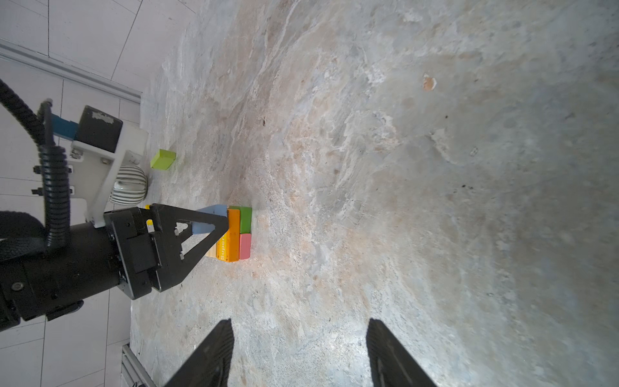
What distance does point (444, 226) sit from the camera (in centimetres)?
14.0

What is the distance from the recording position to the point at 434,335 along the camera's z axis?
0.461ft

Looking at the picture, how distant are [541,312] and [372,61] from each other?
186mm

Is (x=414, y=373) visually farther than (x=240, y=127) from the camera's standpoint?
No

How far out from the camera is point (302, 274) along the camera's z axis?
0.708 ft

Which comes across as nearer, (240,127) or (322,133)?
(322,133)

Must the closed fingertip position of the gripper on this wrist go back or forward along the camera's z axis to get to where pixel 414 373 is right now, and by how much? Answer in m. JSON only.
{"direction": "back", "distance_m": 0.031}

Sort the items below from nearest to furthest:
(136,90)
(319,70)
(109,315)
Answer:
(319,70), (109,315), (136,90)

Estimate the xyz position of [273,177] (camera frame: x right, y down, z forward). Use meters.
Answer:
(-0.028, -0.033, 0.251)

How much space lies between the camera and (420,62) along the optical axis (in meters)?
0.154

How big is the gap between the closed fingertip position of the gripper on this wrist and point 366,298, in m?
0.096

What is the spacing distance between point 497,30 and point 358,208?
0.129 meters

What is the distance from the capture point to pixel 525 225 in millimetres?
116

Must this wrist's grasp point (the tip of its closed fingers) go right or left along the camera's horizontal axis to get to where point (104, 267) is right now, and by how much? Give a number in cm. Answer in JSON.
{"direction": "left", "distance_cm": 15.2}

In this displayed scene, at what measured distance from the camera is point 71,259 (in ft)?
0.518

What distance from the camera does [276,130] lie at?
253 mm

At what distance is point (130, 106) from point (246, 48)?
63.2 cm

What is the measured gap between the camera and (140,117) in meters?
0.671

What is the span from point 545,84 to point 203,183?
38.6 cm

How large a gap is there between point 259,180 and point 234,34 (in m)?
0.225

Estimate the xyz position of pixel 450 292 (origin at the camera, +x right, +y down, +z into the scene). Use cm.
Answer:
(9.6, 4.9, 13.6)

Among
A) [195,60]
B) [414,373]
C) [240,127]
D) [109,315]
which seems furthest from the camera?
[109,315]

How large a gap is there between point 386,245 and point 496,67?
120mm

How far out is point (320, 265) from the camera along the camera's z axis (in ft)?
0.662

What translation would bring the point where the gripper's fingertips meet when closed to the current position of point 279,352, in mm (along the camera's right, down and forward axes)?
(-19, 93, 137)

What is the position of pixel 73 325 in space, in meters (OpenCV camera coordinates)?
(-0.614, 0.296, 0.589)

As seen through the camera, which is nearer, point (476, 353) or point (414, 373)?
point (414, 373)
